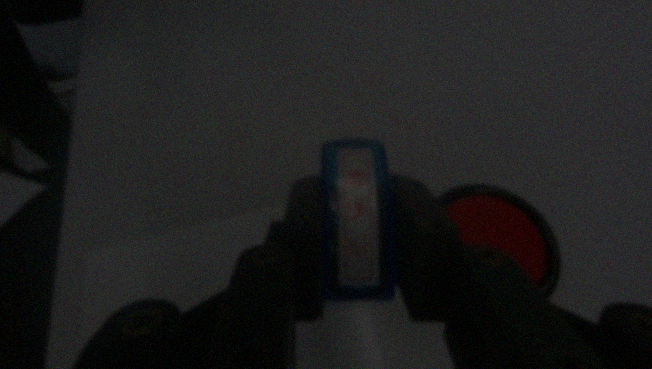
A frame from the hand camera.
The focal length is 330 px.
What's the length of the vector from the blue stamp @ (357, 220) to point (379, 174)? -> approximately 0.015 m
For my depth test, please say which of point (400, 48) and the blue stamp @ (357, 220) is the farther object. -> point (400, 48)
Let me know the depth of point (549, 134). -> approximately 0.209 m
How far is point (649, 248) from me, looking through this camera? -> approximately 0.176 m
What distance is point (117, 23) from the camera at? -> approximately 0.273 m
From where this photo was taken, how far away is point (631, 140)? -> approximately 0.205 m
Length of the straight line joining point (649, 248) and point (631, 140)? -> approximately 0.070 m
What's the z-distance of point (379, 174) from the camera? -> approximately 0.094 m
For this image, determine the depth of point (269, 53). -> approximately 0.251 m
